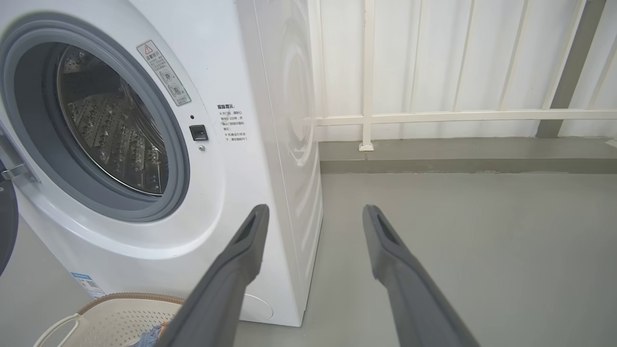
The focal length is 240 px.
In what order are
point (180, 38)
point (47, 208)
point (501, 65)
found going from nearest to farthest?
1. point (180, 38)
2. point (47, 208)
3. point (501, 65)

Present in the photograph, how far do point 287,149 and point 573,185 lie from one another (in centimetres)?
112.3

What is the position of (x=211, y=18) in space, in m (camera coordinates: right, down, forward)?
(-0.095, -0.155, 0.235)

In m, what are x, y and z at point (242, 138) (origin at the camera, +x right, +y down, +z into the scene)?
(-0.079, -0.042, 0.294)

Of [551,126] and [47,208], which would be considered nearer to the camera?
[47,208]

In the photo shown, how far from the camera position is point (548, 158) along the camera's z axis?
915 millimetres

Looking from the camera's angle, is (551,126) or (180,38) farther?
(551,126)

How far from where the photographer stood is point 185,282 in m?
0.472

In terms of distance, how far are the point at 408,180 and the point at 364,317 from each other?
0.645 m

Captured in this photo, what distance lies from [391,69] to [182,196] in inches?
37.70

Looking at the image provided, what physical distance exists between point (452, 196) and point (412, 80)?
0.504m

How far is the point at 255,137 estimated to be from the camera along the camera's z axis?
0.954 ft

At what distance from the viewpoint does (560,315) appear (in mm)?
460

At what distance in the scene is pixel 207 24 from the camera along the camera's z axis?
23.8 cm

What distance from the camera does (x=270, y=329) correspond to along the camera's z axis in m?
0.518

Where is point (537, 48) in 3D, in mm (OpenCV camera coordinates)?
(893, -481, 870)

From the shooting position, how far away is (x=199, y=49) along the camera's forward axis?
25.1 centimetres

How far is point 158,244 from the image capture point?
0.458 metres

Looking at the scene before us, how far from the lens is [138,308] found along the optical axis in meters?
0.492

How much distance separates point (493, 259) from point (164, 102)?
0.807 metres

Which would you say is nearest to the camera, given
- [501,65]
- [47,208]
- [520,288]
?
[47,208]

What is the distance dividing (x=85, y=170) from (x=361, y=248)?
0.682 meters

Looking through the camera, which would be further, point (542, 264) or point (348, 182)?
point (348, 182)
